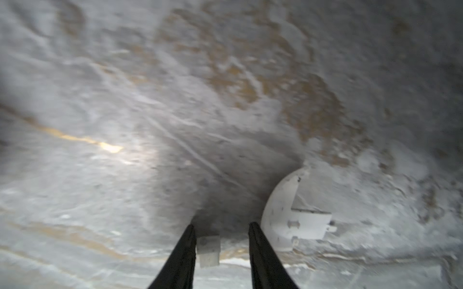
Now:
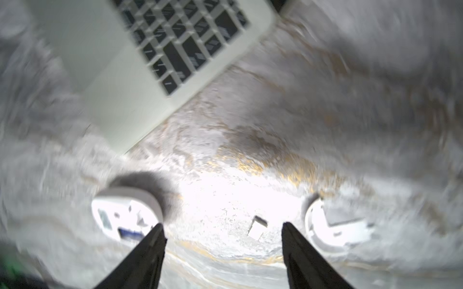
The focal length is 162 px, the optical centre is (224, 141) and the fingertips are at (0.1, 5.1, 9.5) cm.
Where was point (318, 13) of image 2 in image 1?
out of view
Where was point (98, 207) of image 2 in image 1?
out of view
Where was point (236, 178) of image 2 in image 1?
[198, 106]
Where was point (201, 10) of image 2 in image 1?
out of view
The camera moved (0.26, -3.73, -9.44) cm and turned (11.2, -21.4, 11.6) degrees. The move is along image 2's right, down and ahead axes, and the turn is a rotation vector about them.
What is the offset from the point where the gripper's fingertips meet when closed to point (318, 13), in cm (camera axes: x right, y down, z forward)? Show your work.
Match in image 1: out of view, so can't triangulate
Depth by eye ≈ 14.2 cm
Right of the camera ≈ 8.3 cm
Down from the camera ≈ -10.5 cm
From the fingertips = (right, down, depth) − fingertips = (8.3, -10.5, 14.2) − (0.1, 5.1, 9.5) = (8.2, -15.6, 4.7) cm
Between the fingers? no
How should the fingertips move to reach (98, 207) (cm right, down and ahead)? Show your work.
Match in image 1: out of view, so can't triangulate
Depth by eye ≈ 17.9 cm
Right of the camera ≈ -13.9 cm
Down from the camera ≈ 6.8 cm
From the fingertips = (right, down, depth) − fingertips = (-13.9, 6.8, 17.9) − (0.1, 5.1, 9.5) = (-14.0, 1.7, 8.4) cm
Between the fingers? no
